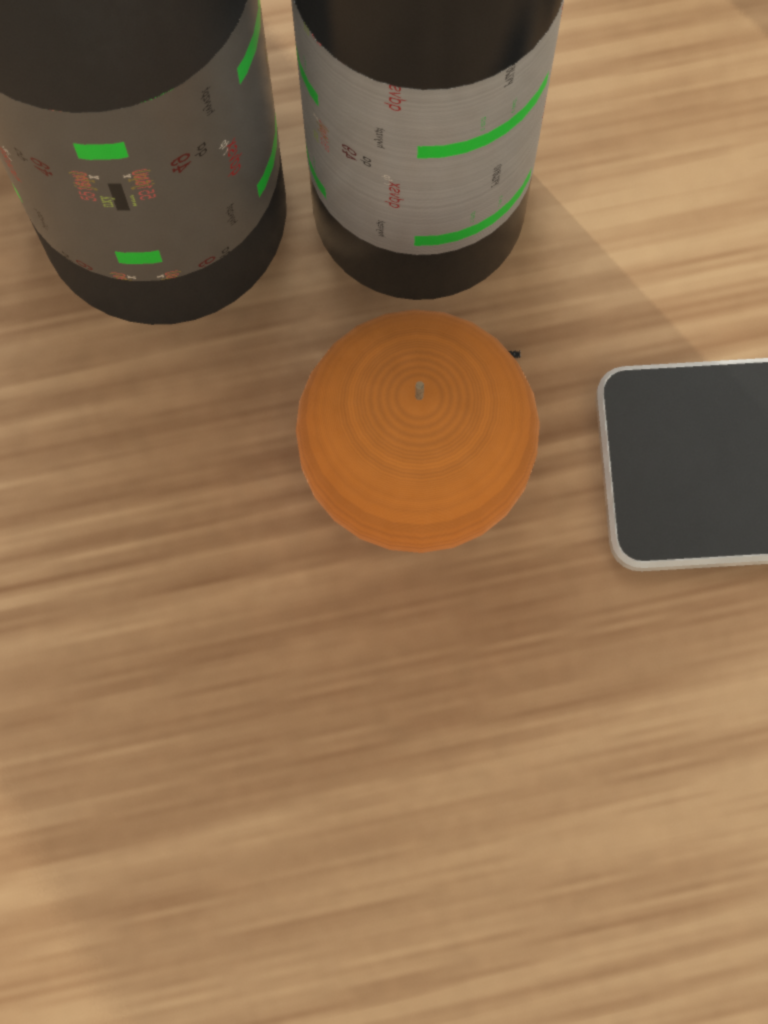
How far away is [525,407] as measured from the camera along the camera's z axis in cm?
53.5

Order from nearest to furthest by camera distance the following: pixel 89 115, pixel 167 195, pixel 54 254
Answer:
pixel 89 115
pixel 167 195
pixel 54 254

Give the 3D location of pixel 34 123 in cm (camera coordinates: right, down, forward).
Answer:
(-9.4, -10.4, 46.3)

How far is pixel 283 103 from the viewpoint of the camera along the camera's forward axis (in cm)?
62.3

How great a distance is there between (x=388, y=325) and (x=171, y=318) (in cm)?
9.7

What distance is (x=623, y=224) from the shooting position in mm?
611

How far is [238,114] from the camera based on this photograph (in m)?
0.495

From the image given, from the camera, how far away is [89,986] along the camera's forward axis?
0.545 meters

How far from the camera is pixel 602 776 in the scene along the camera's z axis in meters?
0.562

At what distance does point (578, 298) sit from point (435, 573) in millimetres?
111

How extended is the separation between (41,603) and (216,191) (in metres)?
0.153

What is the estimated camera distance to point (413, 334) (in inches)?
20.86

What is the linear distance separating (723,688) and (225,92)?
0.251 meters

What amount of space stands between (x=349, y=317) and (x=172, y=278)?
0.227ft

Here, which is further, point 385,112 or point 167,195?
point 167,195

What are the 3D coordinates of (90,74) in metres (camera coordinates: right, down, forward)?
(-0.074, -0.110, 0.433)

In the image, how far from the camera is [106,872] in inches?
21.83

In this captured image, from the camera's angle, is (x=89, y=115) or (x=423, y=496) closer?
(x=89, y=115)

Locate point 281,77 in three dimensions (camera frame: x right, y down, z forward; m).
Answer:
(-0.037, -0.158, 0.626)

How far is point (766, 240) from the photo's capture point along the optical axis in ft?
1.999

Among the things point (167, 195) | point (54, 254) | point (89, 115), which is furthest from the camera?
point (54, 254)

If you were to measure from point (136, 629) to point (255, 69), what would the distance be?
0.190 m
